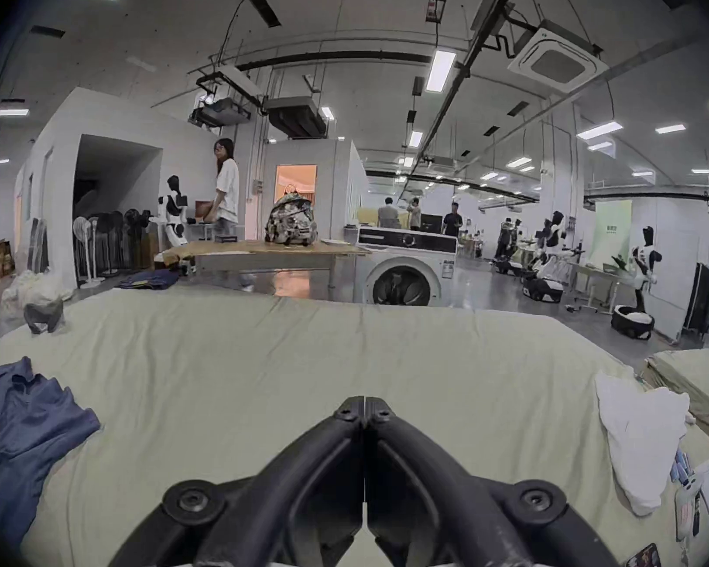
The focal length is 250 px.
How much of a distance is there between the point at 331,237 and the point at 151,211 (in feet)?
14.220

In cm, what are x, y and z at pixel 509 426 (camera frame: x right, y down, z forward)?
(26.1, 24.1, 31.8)

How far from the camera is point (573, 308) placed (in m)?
2.893

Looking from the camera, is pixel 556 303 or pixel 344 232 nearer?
pixel 556 303

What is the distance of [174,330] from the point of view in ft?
1.802

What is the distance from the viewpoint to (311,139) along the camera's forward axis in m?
5.856

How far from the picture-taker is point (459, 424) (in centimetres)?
33.9

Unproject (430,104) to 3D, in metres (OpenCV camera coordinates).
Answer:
(2.391, -5.815, 6.459)

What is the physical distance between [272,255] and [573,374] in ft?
3.841

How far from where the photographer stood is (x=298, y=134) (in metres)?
5.466

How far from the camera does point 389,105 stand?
6.883m

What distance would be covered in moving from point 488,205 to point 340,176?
471.5cm

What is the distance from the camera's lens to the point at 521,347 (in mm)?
597

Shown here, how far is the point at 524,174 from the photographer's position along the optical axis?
6.536m

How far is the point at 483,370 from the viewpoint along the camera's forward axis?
49.2 cm

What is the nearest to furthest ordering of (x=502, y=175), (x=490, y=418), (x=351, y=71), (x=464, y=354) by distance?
(x=490, y=418)
(x=464, y=354)
(x=351, y=71)
(x=502, y=175)

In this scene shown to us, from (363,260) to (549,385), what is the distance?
1.141m

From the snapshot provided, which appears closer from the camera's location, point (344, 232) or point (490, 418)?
point (490, 418)

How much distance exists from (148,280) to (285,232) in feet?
2.343

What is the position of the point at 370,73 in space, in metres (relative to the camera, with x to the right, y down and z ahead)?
(0.364, -5.704, 5.179)

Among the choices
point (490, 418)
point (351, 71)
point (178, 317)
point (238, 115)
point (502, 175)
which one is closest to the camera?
point (490, 418)

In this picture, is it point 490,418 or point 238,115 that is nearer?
point 490,418

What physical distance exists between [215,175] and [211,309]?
603.3 centimetres
